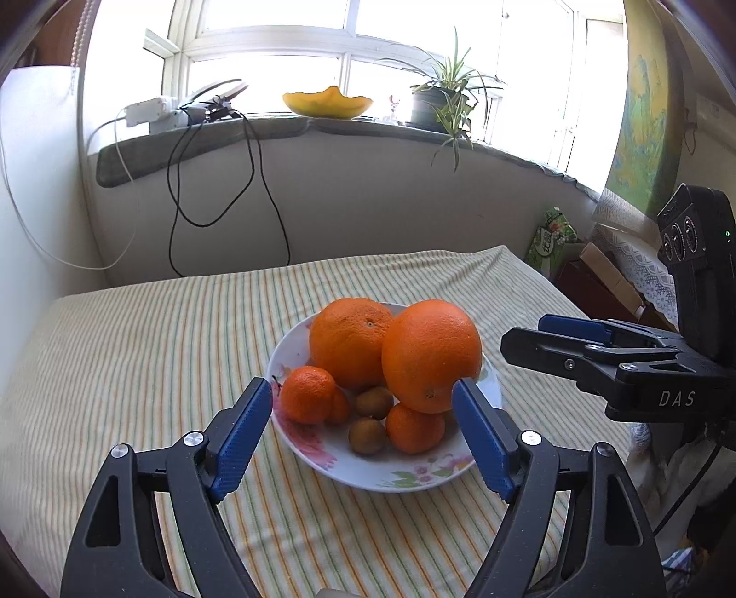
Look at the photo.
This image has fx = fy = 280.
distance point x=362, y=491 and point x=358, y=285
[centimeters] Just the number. 23.9
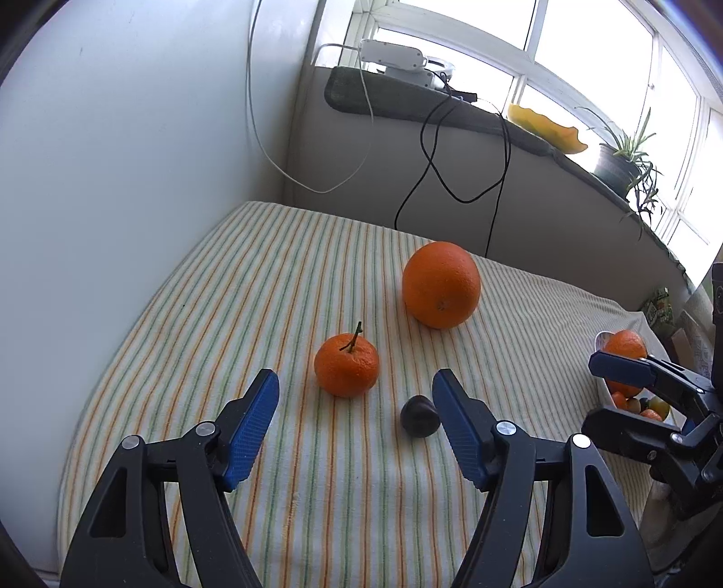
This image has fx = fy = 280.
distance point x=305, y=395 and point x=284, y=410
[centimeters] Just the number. 1.6
